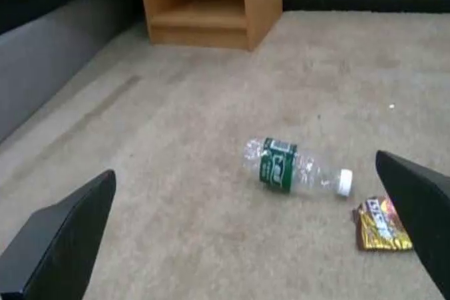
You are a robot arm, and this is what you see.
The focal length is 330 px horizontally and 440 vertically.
Question: To pick up the green label, how wide is it across, in centimeters? Round it. Leave out the unit.
Answer: 5

Question: how far away is the green label from the camera in this shot
Answer in centimeters. Round it. Leave out the unit.
Answer: 54

